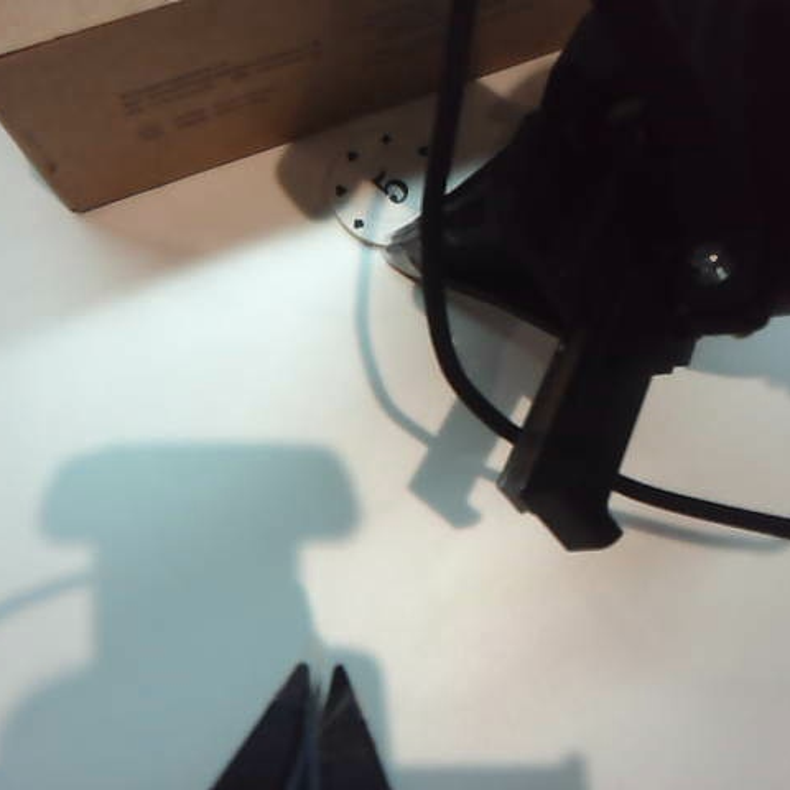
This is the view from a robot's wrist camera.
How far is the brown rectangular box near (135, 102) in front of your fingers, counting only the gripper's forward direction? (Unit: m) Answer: About 0.151 metres.
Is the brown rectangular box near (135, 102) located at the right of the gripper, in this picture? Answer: Nope.
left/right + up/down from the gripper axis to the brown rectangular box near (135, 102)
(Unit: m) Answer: Left by 0.061 metres / up by 0.050 metres.
